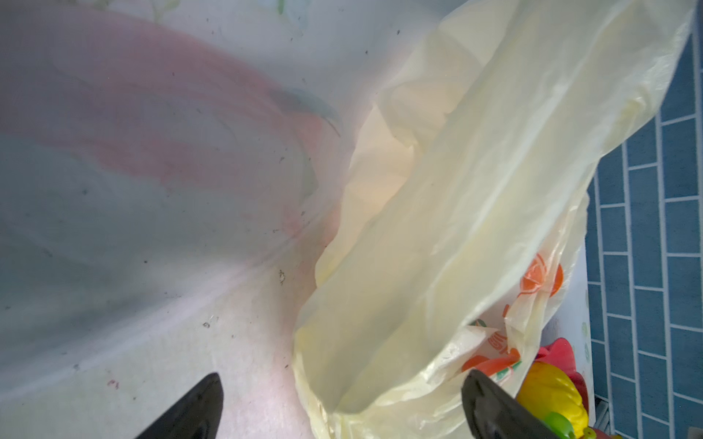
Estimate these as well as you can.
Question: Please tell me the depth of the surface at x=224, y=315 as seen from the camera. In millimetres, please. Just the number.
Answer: 141

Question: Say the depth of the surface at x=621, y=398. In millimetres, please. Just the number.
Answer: 529

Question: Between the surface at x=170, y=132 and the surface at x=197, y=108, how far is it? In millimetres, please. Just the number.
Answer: 19

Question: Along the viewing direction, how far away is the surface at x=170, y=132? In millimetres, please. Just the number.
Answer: 127

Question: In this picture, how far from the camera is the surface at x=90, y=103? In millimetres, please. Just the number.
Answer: 111

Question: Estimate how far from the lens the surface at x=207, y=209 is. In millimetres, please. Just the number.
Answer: 136

